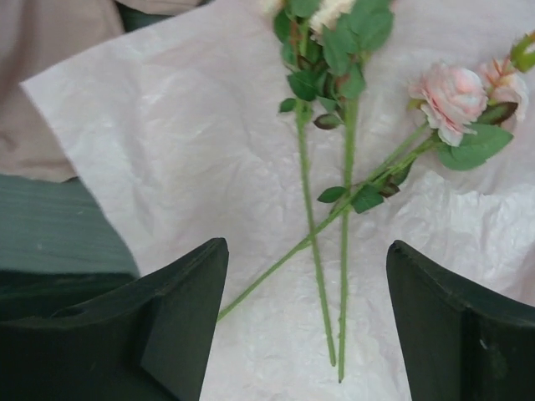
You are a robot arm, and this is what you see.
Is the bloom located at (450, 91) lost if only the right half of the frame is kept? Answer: No.
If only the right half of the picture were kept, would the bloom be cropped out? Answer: No.
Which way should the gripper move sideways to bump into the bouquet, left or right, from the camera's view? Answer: Right.
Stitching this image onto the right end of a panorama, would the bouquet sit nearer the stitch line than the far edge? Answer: No.
